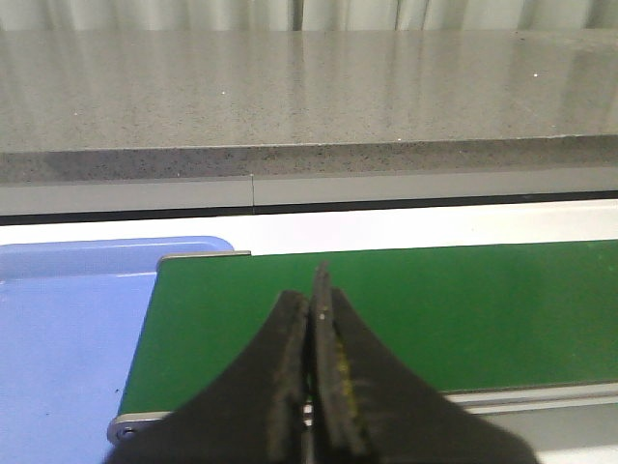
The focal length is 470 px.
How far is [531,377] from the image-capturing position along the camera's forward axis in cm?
30.5

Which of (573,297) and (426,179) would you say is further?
(426,179)

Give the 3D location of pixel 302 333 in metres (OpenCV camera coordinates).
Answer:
(-0.001, 0.023, 0.091)

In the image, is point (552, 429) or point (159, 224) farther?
point (159, 224)

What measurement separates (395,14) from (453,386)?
0.983m

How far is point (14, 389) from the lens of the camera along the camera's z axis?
0.368 m

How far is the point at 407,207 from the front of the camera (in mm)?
619

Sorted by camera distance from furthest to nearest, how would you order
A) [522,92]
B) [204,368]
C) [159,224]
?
[522,92], [159,224], [204,368]

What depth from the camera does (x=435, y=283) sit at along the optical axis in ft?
1.251

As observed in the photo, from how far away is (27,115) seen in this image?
0.607 m

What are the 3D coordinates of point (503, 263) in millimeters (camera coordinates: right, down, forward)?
(165, 43, 406)

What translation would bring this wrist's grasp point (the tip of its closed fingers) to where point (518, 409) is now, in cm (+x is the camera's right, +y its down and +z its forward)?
(13.4, 9.2, 19.1)

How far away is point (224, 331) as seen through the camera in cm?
33.3

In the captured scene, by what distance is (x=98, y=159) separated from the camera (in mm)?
532

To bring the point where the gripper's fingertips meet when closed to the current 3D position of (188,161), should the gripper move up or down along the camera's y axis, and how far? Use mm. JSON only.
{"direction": "up", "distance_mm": 91}

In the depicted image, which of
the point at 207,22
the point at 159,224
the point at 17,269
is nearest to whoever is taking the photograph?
the point at 17,269

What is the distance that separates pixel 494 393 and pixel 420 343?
0.176 ft

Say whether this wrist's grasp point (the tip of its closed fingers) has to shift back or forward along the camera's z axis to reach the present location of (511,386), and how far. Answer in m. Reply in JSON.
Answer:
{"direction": "forward", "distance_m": 0.184}

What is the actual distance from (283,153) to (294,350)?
480 mm

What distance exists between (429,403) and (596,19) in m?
1.364

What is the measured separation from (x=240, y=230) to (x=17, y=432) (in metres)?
0.293

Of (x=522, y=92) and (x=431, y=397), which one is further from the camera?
(x=522, y=92)

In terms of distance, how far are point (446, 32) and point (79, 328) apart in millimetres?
1004

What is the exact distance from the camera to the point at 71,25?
1.051m

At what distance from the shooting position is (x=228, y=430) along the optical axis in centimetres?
5.7

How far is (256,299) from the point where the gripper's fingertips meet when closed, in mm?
251

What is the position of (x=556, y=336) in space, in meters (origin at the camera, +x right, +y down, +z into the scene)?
(0.172, 0.086, 0.334)
